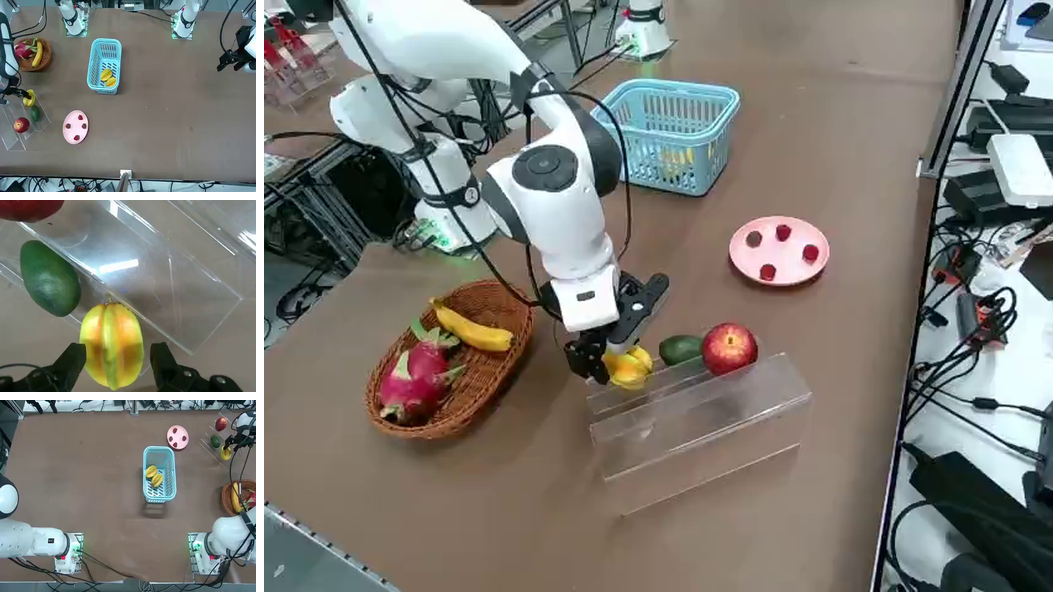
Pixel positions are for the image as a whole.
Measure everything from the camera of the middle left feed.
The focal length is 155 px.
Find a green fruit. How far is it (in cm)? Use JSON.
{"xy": [51, 278], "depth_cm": 16.2}
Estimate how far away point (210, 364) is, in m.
0.257
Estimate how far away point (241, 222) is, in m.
0.231
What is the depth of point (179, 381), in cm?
8.7
